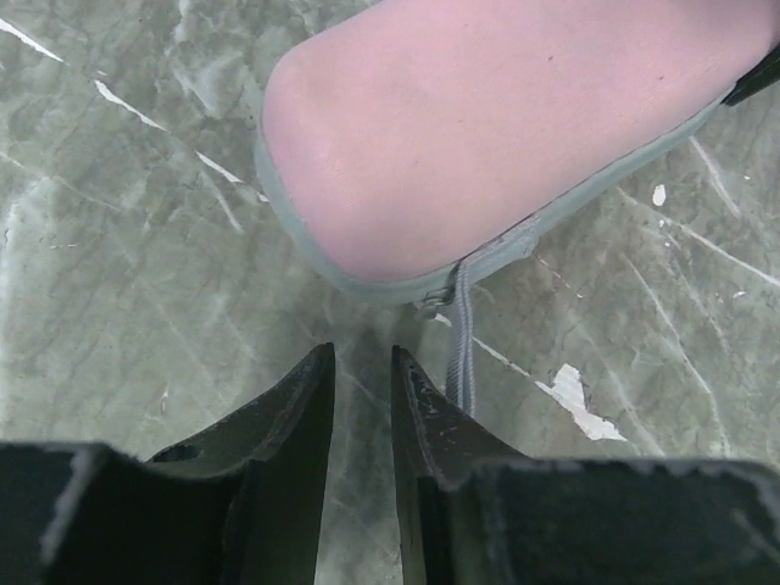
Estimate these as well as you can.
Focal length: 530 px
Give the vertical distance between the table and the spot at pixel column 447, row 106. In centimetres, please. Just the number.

5.1

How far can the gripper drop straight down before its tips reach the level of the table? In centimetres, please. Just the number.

2.3

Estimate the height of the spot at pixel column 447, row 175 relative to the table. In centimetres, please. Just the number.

5.1

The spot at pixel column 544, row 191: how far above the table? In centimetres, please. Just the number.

4.6

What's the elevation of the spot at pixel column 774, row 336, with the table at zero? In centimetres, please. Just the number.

0.0

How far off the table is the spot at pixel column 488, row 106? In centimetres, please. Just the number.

5.2

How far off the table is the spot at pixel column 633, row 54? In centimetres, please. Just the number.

5.3

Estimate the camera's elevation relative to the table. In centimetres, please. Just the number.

17.2

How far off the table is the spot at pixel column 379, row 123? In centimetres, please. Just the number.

5.1

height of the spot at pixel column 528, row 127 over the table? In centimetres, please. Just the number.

5.1

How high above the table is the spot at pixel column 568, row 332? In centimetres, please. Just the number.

0.0

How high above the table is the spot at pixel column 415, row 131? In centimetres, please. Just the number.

5.1

